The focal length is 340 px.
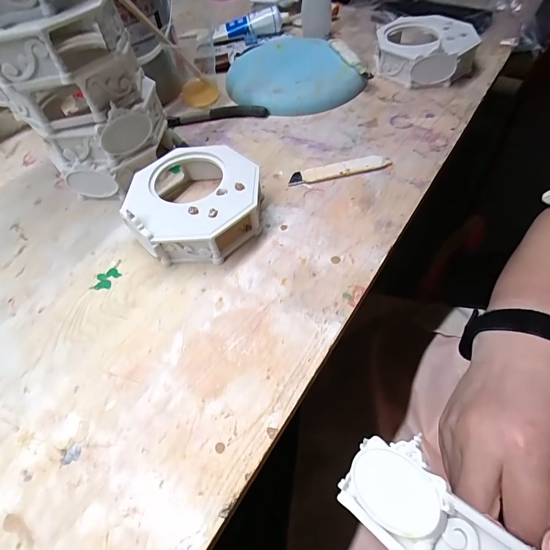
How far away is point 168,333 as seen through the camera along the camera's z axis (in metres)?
0.258

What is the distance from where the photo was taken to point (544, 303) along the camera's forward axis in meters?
0.248

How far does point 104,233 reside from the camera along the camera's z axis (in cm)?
32.3

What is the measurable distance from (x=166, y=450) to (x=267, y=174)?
26.2 centimetres

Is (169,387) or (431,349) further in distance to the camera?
(431,349)

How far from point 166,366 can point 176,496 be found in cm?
8.0

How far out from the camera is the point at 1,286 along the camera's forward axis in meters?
0.297

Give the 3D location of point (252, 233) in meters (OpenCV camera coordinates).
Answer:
(-0.020, -0.037, 0.306)

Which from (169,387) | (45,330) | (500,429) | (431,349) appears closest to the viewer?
(500,429)

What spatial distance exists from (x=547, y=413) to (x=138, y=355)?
255mm

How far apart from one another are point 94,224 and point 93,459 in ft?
0.695

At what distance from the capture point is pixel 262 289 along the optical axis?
0.899 ft

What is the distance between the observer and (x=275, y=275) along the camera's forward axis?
0.924 ft

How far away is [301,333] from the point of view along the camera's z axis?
0.822ft

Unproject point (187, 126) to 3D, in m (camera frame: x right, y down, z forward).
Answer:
(-0.107, -0.182, 0.421)

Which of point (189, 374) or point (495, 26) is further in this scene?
point (495, 26)

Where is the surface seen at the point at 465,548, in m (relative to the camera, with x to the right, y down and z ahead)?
(0.079, 0.113, 0.142)

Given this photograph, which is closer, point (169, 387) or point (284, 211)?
point (169, 387)

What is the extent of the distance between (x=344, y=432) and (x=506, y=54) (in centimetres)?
52.9

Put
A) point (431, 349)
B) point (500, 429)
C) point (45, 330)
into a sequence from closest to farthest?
point (500, 429), point (45, 330), point (431, 349)

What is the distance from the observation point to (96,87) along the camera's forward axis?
0.286 metres

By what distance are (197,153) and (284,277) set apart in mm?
152

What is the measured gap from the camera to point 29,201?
364 mm
